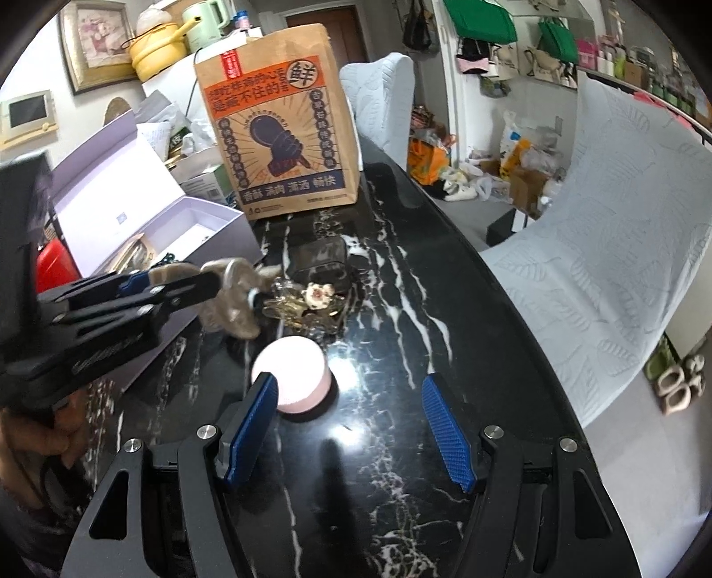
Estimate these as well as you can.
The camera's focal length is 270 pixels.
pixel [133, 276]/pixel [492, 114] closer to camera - pixel [133, 276]
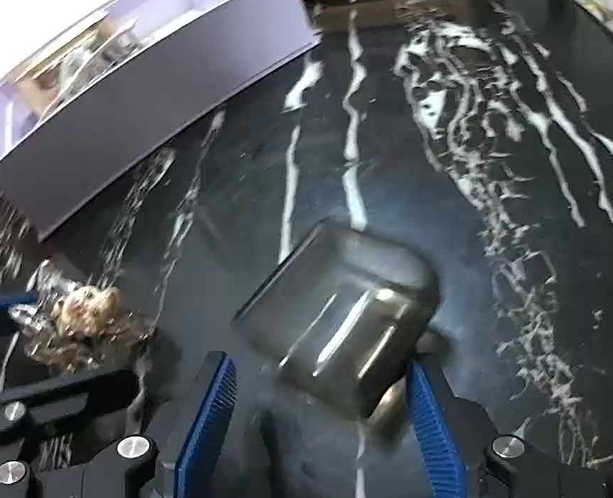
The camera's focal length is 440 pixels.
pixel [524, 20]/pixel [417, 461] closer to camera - pixel [417, 461]
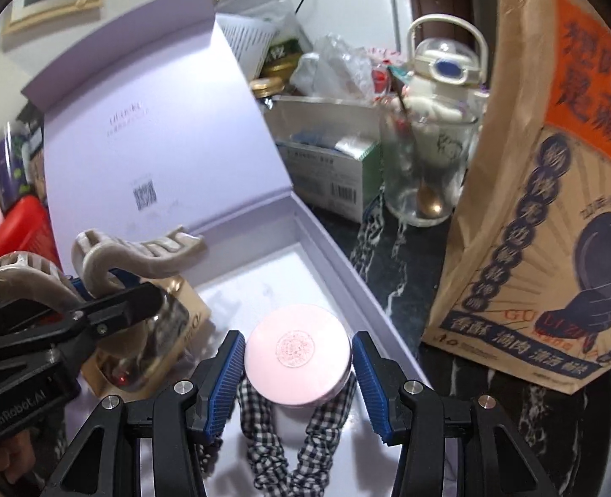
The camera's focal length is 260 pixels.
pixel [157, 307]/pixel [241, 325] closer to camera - pixel [157, 307]
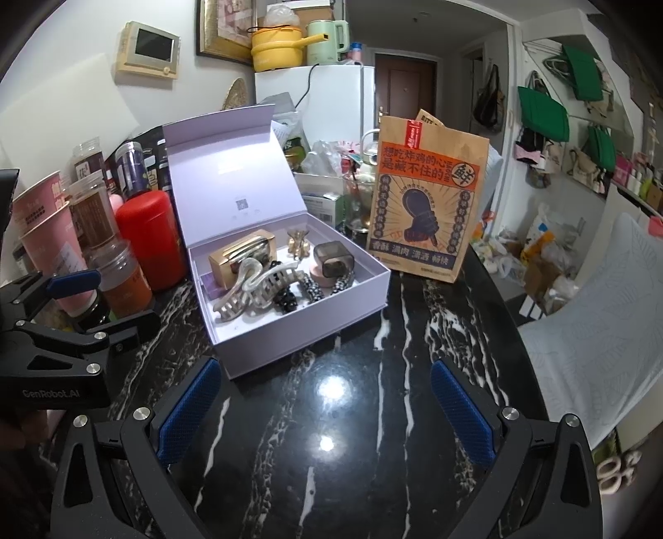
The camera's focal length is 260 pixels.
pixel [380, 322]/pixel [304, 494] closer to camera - pixel [304, 494]
